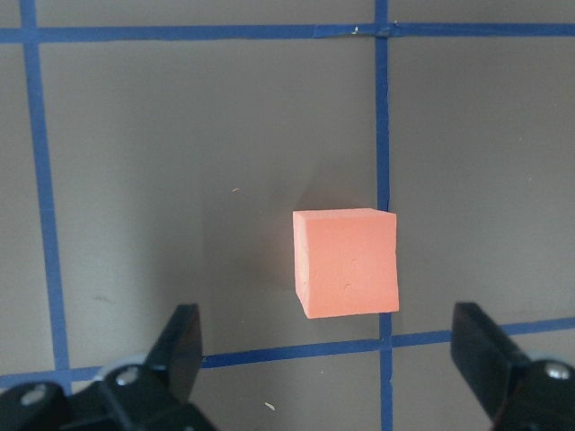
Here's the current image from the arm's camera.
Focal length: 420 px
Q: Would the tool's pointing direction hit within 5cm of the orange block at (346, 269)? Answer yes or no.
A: yes
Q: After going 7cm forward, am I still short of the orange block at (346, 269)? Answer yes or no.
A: yes
